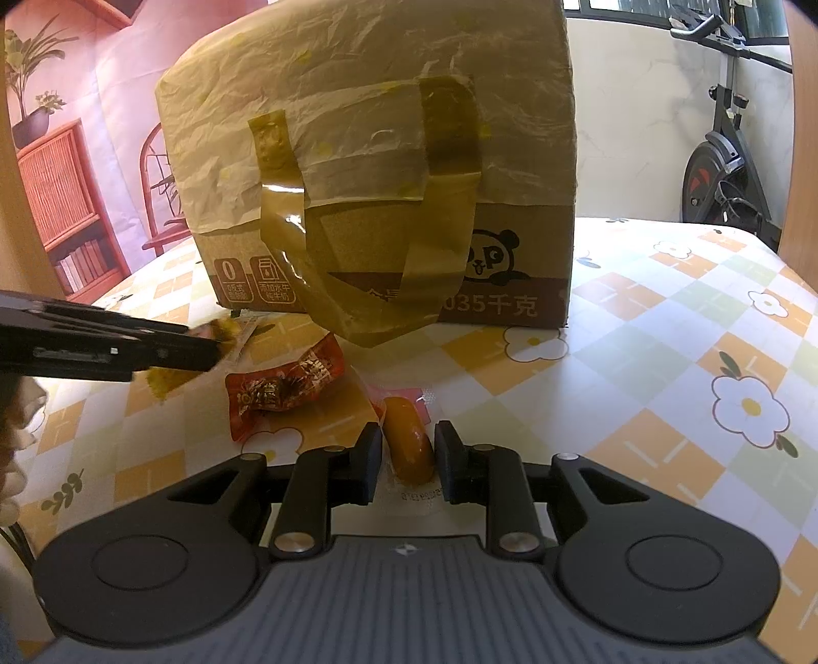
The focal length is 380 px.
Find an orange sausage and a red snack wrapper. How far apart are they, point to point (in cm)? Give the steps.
Orange sausage: pixel (410, 448), depth ~ 13.3 cm
Red snack wrapper: pixel (282, 388), depth ~ 20.8 cm
Offset in the image plane ~ 7.2 cm
Depth offset = 20.8 - 13.3 = 7.5 cm
Straight-line distance = sqrt(offset in the image plane**2 + depth offset**2) = sqrt(7.2**2 + 7.5**2) = 10.4 cm
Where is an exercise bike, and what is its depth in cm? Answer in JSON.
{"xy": [708, 173], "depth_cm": 89.0}
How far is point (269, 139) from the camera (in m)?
0.203
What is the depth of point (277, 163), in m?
0.211
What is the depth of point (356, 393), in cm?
21.0
